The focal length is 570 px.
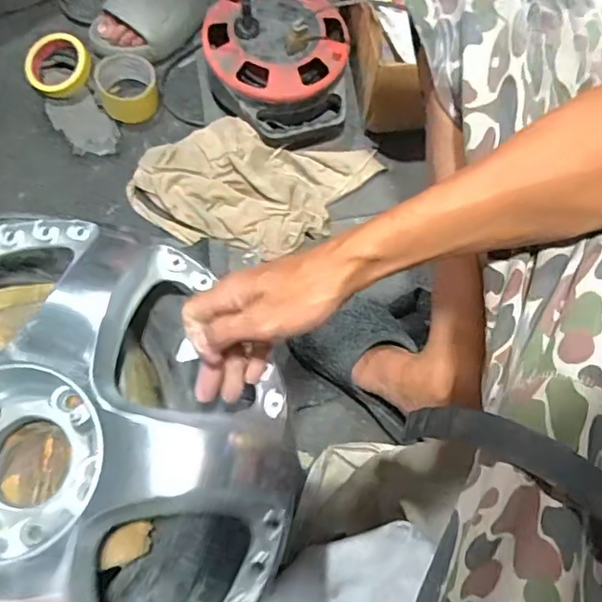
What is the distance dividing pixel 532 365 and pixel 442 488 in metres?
0.27

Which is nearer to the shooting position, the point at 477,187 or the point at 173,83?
the point at 477,187

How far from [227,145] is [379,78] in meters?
0.22

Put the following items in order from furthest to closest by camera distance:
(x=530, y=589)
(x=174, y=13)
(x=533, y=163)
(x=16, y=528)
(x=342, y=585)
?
(x=174, y=13) > (x=342, y=585) > (x=16, y=528) > (x=533, y=163) > (x=530, y=589)

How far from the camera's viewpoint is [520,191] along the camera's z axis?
1.178 feet

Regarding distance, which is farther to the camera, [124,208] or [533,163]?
[124,208]

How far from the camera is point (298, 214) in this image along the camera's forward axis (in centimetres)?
77.0

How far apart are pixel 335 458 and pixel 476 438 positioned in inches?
14.71

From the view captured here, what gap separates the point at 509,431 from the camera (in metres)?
0.32

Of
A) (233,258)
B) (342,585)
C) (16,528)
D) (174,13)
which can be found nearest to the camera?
(16,528)

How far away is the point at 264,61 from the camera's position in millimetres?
778

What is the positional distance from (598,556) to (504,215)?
0.20m

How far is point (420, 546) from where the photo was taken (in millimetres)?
548

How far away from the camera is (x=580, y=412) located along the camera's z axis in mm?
318

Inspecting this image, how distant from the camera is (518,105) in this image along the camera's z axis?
422mm

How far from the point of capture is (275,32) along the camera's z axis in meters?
0.78

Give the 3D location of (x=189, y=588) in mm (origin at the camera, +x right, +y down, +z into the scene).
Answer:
(-97, 249, 490)

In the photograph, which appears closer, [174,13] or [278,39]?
[278,39]

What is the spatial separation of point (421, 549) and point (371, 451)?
150 millimetres

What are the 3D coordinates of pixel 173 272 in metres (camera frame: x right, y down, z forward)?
(-0.118, -0.026, 0.523)

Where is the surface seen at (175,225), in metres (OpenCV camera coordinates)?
(-0.173, -0.104, 0.779)

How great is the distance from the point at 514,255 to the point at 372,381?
272 millimetres

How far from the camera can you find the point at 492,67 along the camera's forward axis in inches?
17.05
